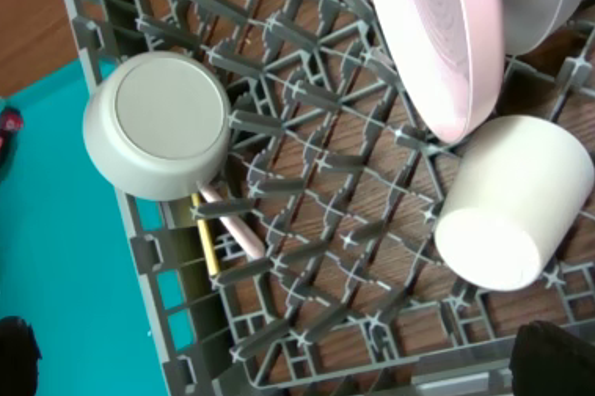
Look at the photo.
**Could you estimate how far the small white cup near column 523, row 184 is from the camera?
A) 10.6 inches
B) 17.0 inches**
A

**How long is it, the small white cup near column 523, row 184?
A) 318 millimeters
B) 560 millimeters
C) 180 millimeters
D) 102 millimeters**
D

